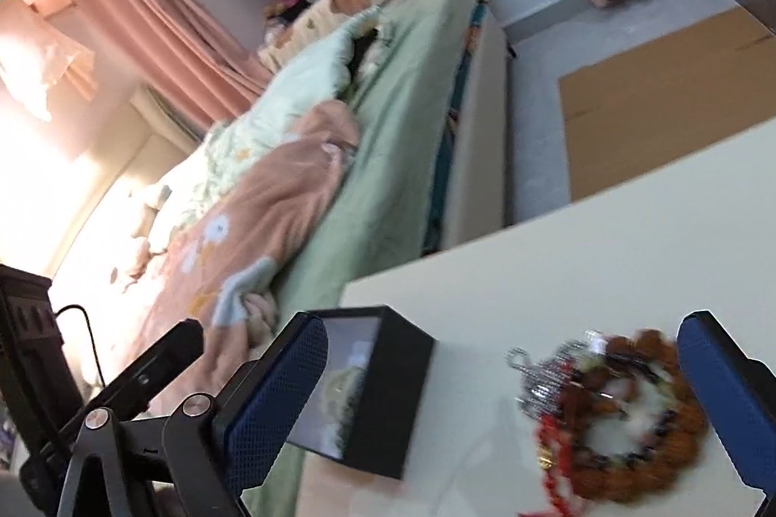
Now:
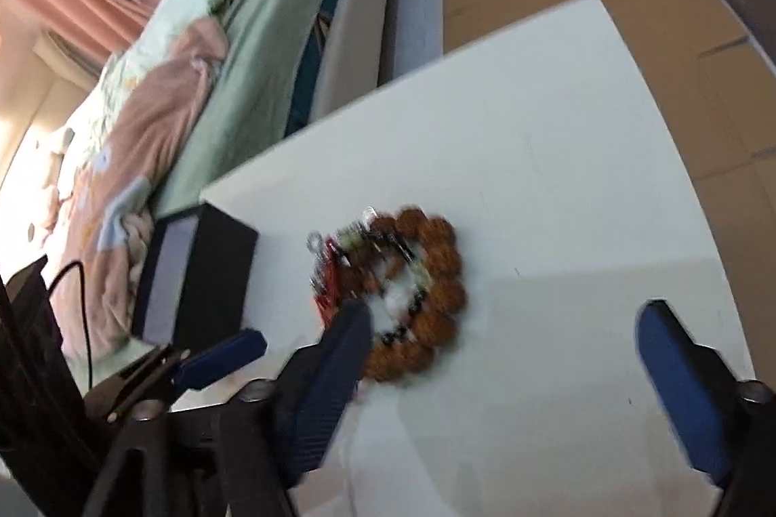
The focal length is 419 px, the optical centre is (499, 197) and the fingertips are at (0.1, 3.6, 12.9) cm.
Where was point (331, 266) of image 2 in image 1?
[568, 389]
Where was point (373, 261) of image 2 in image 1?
[608, 384]
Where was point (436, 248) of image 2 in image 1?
[683, 371]
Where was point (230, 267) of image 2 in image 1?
[406, 376]
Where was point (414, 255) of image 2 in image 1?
[659, 378]
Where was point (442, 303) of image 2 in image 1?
[697, 424]
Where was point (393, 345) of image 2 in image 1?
[635, 465]
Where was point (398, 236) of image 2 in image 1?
[642, 359]
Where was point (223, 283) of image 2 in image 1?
[399, 393]
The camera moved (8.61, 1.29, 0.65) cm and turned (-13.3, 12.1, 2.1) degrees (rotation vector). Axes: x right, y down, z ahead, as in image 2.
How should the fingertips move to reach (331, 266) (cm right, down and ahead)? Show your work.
In image 1: (568, 389)
Lens distortion: too large to triangulate
Depth by eye ≈ 21.7 cm
Right of the camera ≈ -9.3 cm
Down from the camera ≈ 3.8 cm
From the fingertips = (right, down, depth) - fingertips = (-9.3, 3.8, 21.7) - (0.1, 3.6, 12.9) = (-9.4, 0.2, 8.8) cm
Between the fingers? no
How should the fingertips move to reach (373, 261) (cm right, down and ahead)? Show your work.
In image 1: (608, 384)
Lens distortion: too large to triangulate
Depth by eye ≈ 22.8 cm
Right of the camera ≈ -7.2 cm
Down from the camera ≈ 3.7 cm
From the fingertips = (right, down, depth) - fingertips = (-7.2, 3.7, 22.8) - (0.1, 3.6, 12.9) = (-7.3, 0.1, 9.9) cm
Between the fingers? no
